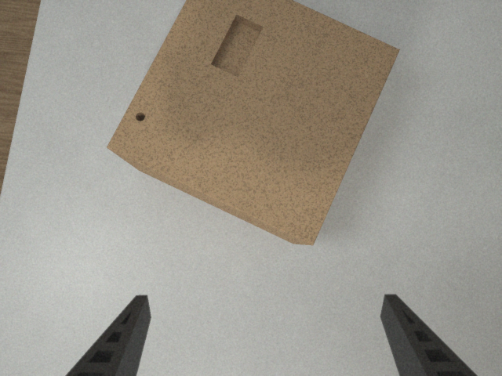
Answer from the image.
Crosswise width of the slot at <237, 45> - 1.5 cm
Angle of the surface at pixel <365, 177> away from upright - 90°
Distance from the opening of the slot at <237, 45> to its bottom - 0.6 cm
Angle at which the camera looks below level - 82°
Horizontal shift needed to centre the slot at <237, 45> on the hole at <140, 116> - 6.0 cm
